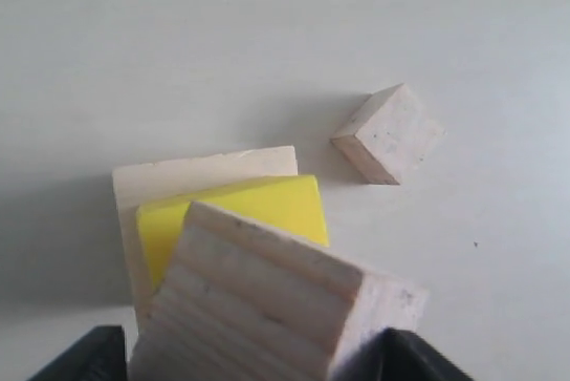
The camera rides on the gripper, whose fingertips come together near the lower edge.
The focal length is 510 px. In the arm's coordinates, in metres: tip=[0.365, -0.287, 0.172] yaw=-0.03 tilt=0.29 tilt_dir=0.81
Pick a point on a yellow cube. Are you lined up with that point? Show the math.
Yellow cube: at (282, 202)
Going straight down, the gripper lands at: (260, 365)
Gap right in the image ≈ 0.018 m
Gap up in the image ≈ 0.034 m
Image right, in the arm's axes = (cos(yaw), sin(yaw)) = (cos(-0.03), sin(-0.03)) = (1.000, -0.030)
Image up, in the arm's axes = (-sin(yaw), cos(yaw)) = (0.030, 1.000)
Move = gap right × image right + gap up × image up = 0.018 × (1.000, -0.030) + 0.034 × (0.030, 1.000) = (0.019, 0.033) m
Target = tip + move = (0.365, -0.287) + (0.019, 0.033) = (0.384, -0.254) m
Distance to move = √(0.019² + 0.033²) = 0.038 m
Lined up (within 0.02 m)? 0.038 ≥ 0.02, so no
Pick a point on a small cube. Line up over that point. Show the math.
Small cube: at (392, 133)
Going straight down, the gripper lands at: (260, 365)
Gap right in the image ≈ 0.103 m
Gap up in the image ≈ 0.060 m
Image right, in the arm's axes = (cos(yaw), sin(yaw)) = (cos(-0.03), sin(-0.03)) = (1.000, -0.030)
Image up, in the arm's axes = (-sin(yaw), cos(yaw)) = (0.030, 1.000)
Move = gap right × image right + gap up × image up = 0.103 × (1.000, -0.030) + 0.060 × (0.030, 1.000) = (0.105, 0.057) m
Target = tip + move = (0.365, -0.287) + (0.105, 0.057) = (0.470, -0.230) m
Distance to move = √(0.105² + 0.057²) = 0.119 m
Lined up before the move (within 0.02 m)? 0.119 ≥ 0.02, so no
